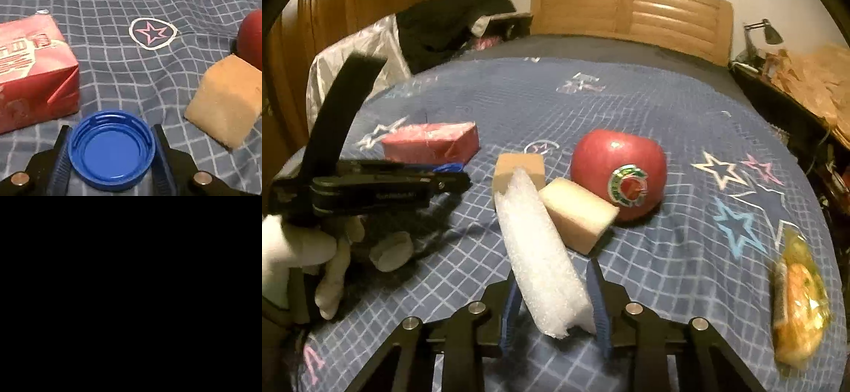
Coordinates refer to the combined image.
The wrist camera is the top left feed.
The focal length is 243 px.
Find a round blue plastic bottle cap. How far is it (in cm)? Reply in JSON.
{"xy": [111, 149], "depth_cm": 11.5}
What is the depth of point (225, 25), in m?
0.216
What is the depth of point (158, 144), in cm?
10.4
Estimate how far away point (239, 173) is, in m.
0.122
